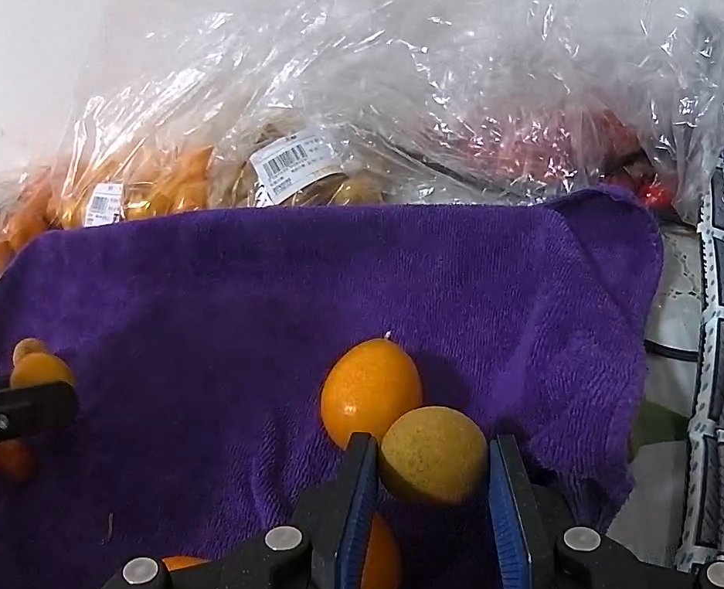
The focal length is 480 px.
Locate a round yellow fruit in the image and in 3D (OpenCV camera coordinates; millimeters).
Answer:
[433, 465], at (16, 40, 106)

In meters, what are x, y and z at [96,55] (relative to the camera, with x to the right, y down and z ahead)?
(-0.212, -0.185, 0.294)

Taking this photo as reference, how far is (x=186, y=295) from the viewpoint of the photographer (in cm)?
23.3

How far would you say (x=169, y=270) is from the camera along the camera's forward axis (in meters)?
0.238

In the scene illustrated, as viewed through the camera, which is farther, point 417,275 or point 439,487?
point 417,275

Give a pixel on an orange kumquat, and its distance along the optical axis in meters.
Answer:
(368, 393), 0.137 meters

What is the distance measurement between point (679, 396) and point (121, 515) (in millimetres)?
213

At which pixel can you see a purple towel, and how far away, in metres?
(268, 304), 0.213 metres

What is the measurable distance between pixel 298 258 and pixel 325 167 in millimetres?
65

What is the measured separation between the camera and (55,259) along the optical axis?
0.262 meters

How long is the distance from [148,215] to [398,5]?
0.191 metres

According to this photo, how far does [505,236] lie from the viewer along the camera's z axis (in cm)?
17.3

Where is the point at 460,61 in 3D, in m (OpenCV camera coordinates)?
(0.047, -0.122, 0.224)

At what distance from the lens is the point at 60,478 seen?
16.6 cm

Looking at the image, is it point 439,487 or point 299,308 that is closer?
point 439,487

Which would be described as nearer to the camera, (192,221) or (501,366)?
(501,366)

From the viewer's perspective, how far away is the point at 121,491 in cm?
15.7

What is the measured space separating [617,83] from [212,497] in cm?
22.3

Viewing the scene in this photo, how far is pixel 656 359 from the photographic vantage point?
15.6cm

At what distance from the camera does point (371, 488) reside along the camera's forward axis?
101mm
